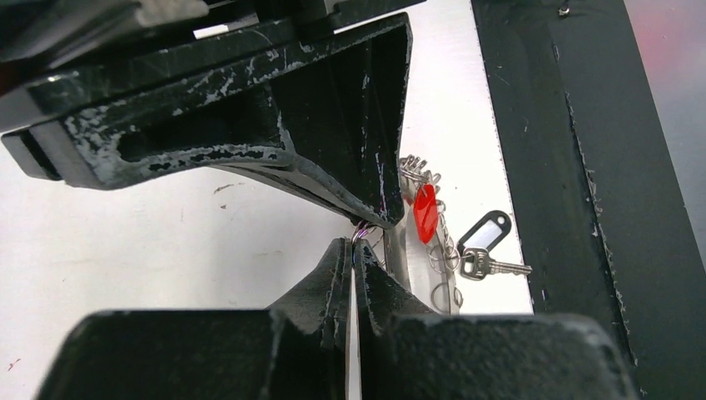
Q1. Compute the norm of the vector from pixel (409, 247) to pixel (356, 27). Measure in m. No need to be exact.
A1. My estimate is 0.20 m.

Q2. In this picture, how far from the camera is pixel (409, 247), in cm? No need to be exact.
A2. It's 28 cm away.

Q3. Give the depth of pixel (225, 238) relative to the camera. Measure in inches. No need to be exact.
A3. The camera is 12 in from pixel (225, 238).

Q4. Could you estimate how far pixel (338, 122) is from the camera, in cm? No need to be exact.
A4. About 12 cm from the camera.

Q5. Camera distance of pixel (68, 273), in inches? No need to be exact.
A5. Somewhere near 12 in.

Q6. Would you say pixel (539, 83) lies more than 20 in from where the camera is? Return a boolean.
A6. False

